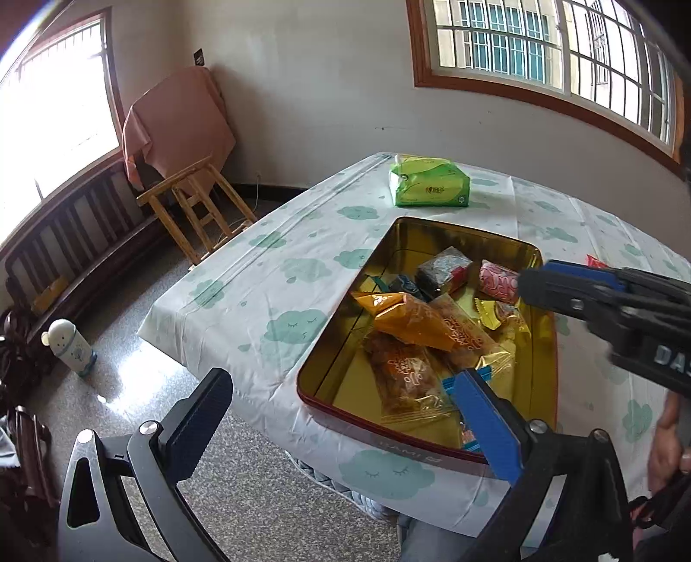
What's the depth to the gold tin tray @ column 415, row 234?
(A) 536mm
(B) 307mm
B
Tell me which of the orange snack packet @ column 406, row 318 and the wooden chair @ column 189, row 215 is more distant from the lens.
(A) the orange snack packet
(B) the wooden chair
B
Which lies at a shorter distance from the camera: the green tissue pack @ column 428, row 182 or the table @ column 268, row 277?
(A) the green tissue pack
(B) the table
B
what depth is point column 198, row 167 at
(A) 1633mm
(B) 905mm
B
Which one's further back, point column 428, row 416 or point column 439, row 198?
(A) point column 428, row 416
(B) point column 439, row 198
B
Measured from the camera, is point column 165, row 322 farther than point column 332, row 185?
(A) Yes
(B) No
B
